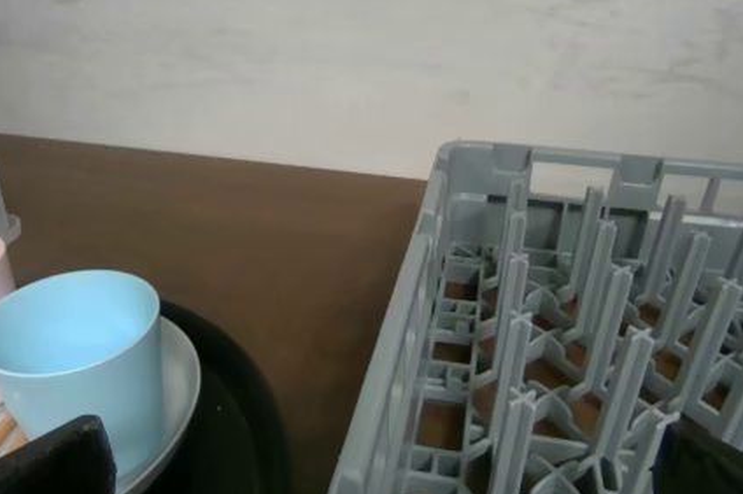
Question: Swinging the camera right or left: which one points it more at the blue cup?
Answer: Left

Question: To back off from the blue cup, should the gripper head right or left in the camera's view?
Answer: Right

